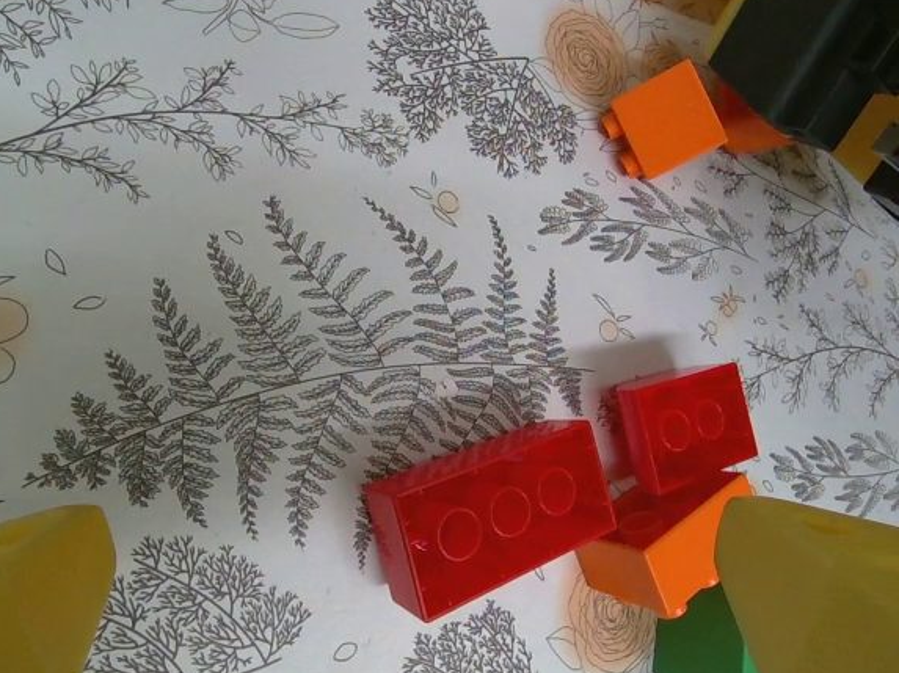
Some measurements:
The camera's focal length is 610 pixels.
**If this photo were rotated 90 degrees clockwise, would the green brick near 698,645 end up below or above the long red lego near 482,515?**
below

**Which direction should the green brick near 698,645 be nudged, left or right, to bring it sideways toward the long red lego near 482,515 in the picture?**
left

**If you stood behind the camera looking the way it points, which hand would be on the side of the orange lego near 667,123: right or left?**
right

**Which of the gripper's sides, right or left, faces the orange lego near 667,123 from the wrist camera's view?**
right

